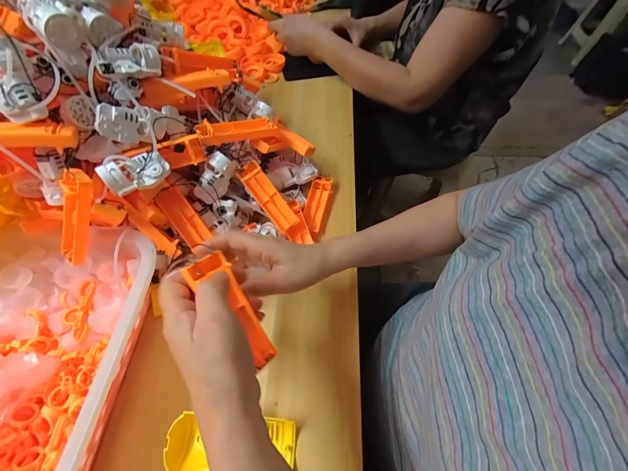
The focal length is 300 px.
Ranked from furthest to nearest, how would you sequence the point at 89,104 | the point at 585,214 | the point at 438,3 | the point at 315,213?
the point at 438,3, the point at 315,213, the point at 89,104, the point at 585,214

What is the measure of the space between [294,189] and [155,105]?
0.228 meters

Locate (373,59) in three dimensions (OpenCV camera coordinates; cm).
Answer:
(12.0, -35.2, 60.2)

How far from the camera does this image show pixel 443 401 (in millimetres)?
259

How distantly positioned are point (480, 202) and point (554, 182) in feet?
0.385

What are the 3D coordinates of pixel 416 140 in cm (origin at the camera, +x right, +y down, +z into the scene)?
(27.2, -25.1, 79.6)

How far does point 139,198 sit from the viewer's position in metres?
0.368

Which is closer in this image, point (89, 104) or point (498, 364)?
point (498, 364)

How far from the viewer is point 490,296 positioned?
247 mm

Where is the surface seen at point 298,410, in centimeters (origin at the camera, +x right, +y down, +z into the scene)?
(-1.7, 20.1, 34.6)

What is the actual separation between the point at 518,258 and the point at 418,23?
2.150 feet

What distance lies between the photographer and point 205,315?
20.1 centimetres

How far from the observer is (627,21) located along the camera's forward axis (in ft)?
5.870

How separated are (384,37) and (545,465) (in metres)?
0.958

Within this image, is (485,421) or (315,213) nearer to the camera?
(485,421)

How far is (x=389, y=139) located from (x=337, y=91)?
20.8cm

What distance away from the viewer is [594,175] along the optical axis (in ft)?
0.692

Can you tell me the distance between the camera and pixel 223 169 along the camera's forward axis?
40.7 cm

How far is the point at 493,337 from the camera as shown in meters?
0.238

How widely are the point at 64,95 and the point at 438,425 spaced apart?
1.637 ft

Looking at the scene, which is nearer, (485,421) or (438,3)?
(485,421)

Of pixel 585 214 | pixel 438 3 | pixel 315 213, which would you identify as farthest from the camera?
pixel 438 3

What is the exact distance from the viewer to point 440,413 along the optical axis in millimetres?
258
